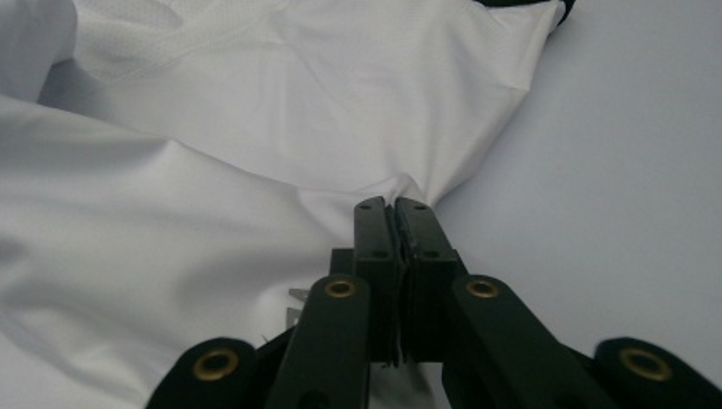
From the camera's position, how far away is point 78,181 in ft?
0.393

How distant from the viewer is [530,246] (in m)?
0.132

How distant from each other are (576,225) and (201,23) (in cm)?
19.4

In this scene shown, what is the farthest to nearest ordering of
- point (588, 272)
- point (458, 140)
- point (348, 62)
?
point (348, 62) > point (458, 140) > point (588, 272)

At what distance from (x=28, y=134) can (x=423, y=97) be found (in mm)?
148

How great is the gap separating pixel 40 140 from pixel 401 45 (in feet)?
0.490

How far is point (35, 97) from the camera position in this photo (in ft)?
0.494

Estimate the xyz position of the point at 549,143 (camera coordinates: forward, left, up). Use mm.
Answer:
(158, -80, 26)

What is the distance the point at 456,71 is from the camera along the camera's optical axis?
16.6 centimetres

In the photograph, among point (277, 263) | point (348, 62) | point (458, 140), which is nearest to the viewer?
point (277, 263)

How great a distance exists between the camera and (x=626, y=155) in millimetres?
157

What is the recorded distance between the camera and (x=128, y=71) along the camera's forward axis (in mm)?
165

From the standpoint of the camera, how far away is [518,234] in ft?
0.439

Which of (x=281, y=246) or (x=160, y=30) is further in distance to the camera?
(x=160, y=30)

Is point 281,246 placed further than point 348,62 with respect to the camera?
No

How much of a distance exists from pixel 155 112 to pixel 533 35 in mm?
175

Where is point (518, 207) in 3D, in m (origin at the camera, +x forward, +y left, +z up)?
(0.140, -0.059, -0.001)

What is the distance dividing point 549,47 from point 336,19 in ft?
0.365

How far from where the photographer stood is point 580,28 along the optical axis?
204 millimetres

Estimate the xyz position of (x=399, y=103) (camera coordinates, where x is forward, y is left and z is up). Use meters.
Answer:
(0.157, -0.016, 0.042)

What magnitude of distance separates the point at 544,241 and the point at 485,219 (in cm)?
2.2

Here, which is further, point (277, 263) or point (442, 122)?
point (442, 122)

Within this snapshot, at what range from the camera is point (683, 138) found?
16.5cm
